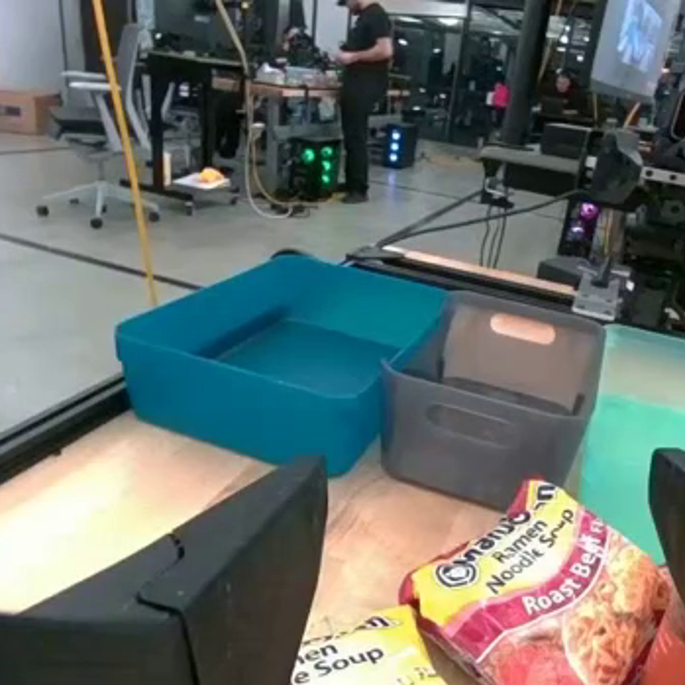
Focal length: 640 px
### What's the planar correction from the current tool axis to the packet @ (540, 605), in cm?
The gripper should go 4.2 cm to the right and 15.0 cm down.

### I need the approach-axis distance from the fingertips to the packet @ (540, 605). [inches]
Close to 5.5 in.

